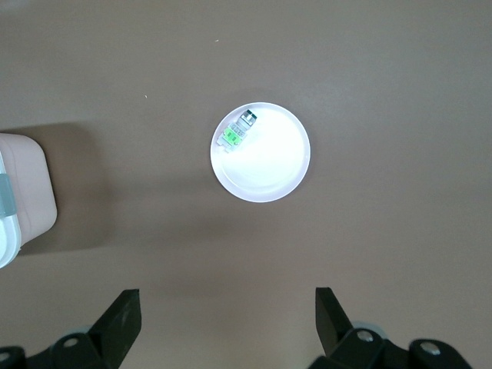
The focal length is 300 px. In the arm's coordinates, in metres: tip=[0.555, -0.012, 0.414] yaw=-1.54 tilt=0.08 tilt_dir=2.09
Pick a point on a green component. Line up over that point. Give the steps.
Green component: at (231, 136)
Where the gripper would land: (254, 183)
Gap right in the picture ≈ -0.039 m
Gap up in the picture ≈ 0.090 m
Picture right, in the arm's axes = (cos(yaw), sin(yaw)) = (cos(-1.54), sin(-1.54)) = (0.031, -1.000)
Picture up, in the arm's axes = (-sin(yaw), cos(yaw)) = (1.000, 0.031)
Move = gap right × picture right + gap up × picture up = -0.039 × (0.031, -1.000) + 0.090 × (1.000, 0.031) = (0.089, 0.042) m
New position = tip + move = (0.555, -0.012) + (0.089, 0.042) = (0.644, 0.030) m
Length of the move = √(0.089² + 0.042²) = 0.098 m
Lined up to begin with (within 0.02 m)? 0.098 ≥ 0.02, so no
